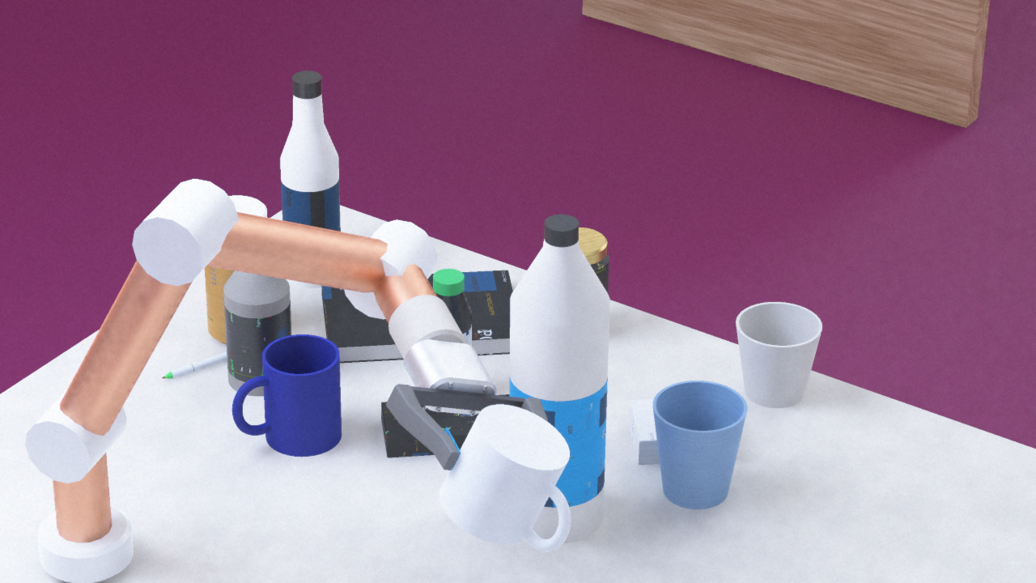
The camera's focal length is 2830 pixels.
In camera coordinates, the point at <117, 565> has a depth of 2.52 metres.
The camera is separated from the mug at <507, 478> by 2.28 metres.
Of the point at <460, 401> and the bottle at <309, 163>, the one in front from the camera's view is the point at <460, 401>.
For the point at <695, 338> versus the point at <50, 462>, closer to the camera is the point at <50, 462>.
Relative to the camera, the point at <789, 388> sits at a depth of 2.76 metres.
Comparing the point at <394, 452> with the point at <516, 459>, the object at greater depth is the point at <394, 452>.
